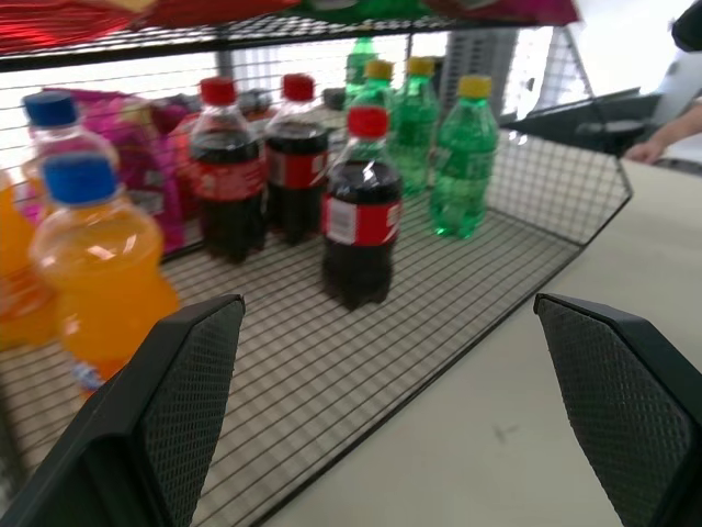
1. More than 66 cm between the camera and the spot at pixel (316, 412)? Write 1 for yes and 0 for no.
0
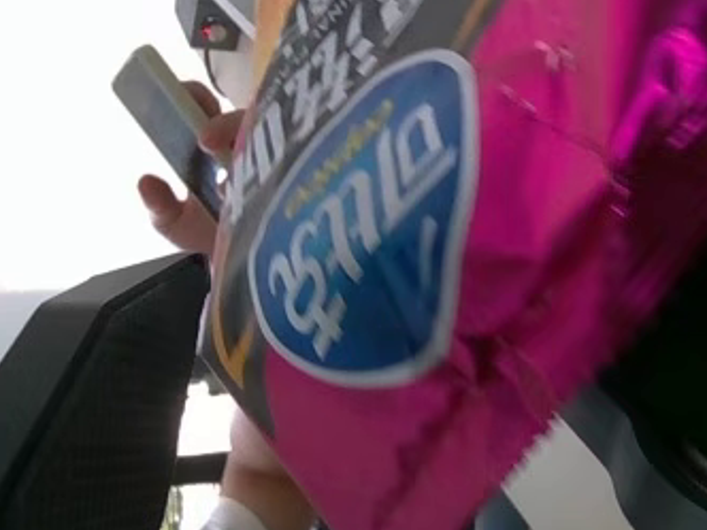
2. More than 8 cm between the camera and the spot at pixel (265, 62)? Write 1 for yes and 0 for no.
1
